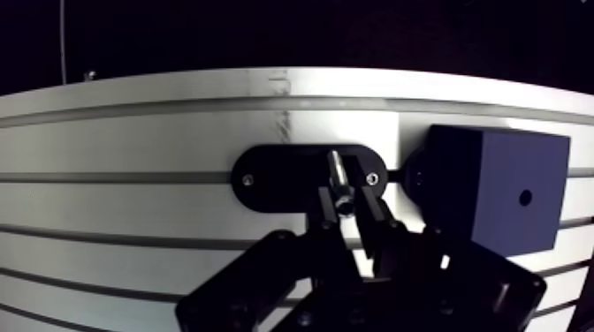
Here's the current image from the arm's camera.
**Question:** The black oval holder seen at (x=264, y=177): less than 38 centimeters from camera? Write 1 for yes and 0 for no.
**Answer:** 1

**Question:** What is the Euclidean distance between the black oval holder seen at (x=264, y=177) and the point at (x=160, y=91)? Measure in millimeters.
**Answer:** ~94 millimeters

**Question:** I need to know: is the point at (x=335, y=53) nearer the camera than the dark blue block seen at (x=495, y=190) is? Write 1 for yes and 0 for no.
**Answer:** 0

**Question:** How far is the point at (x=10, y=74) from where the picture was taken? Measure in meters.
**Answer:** ~0.219 meters

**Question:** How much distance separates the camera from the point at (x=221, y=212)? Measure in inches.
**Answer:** ~9.3 inches

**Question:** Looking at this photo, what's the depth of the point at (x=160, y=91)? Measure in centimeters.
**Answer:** ~22.0 centimeters

